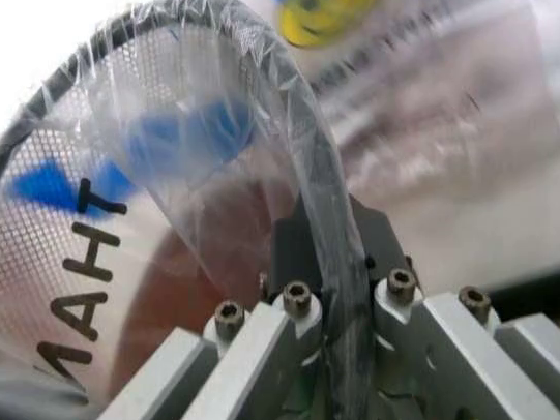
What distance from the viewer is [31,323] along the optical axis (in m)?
0.198

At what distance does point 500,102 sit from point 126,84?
25.3 centimetres

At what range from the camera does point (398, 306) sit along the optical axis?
9.0 cm

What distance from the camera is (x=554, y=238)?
348 millimetres

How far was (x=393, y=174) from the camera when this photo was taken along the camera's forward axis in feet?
1.114

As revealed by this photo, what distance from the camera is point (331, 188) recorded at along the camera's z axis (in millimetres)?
103

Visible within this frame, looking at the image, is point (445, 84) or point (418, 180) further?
point (418, 180)

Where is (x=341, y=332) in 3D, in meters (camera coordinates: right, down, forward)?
(0.017, 0.026, 0.095)

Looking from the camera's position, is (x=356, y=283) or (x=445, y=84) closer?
(x=356, y=283)

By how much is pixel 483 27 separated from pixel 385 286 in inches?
8.65

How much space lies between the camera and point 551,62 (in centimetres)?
21.6

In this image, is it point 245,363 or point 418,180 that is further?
point 418,180

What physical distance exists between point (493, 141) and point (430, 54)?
0.239ft

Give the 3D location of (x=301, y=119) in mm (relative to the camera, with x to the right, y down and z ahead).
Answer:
(7, -22, 110)

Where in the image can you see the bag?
(165, 159)

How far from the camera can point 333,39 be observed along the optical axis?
0.329m

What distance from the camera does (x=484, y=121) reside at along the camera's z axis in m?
0.258

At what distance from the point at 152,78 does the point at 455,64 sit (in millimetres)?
229
